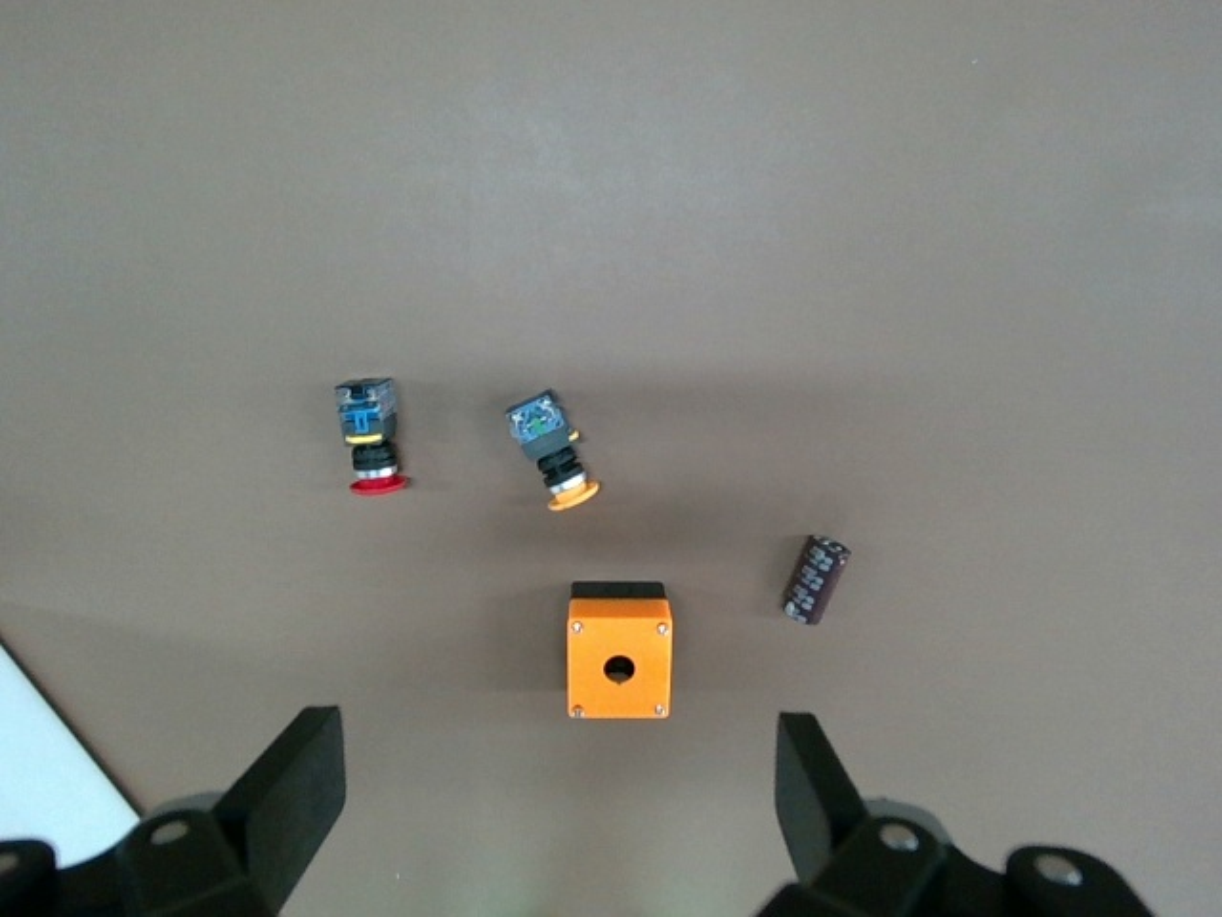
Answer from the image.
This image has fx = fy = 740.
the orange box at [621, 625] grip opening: 0.072 m
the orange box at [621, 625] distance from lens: 0.509 m
